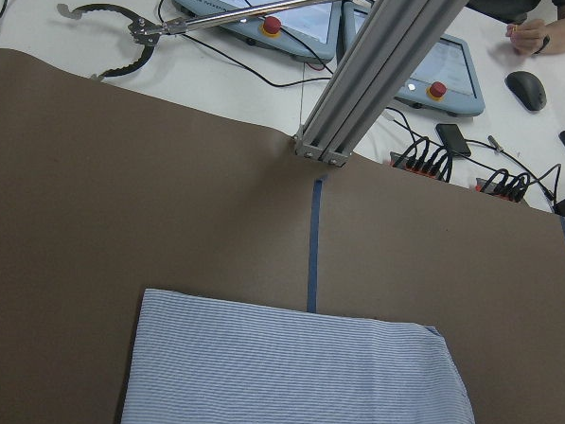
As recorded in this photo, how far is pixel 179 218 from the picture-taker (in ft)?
1.49

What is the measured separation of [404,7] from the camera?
0.38m

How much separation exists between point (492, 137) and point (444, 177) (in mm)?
252

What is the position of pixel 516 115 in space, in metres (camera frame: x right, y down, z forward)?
(0.502, -0.206, 0.936)

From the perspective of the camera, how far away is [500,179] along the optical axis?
30.70 inches

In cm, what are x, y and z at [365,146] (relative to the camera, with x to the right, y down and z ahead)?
(14.0, -11.1, 74.0)

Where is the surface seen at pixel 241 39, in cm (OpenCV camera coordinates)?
(-7.2, -30.4, 77.5)

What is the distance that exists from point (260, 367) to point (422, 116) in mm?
605

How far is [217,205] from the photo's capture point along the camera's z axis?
473 millimetres

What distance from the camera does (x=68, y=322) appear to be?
14.66 inches

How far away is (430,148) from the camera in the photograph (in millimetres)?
754

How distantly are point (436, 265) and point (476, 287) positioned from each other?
57 millimetres

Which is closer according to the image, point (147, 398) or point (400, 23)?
point (147, 398)

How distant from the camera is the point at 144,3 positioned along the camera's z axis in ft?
2.42

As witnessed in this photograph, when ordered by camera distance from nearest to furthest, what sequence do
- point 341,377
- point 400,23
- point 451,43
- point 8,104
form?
1. point 400,23
2. point 341,377
3. point 8,104
4. point 451,43

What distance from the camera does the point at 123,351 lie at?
37.5 cm

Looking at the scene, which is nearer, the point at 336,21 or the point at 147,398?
the point at 147,398

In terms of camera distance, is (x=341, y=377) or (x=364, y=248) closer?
(x=341, y=377)

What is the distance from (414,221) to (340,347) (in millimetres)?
203

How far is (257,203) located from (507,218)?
0.37 metres

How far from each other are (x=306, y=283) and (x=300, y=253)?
0.03 m

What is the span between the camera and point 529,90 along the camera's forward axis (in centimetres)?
95.8

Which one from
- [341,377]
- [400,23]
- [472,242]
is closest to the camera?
[400,23]
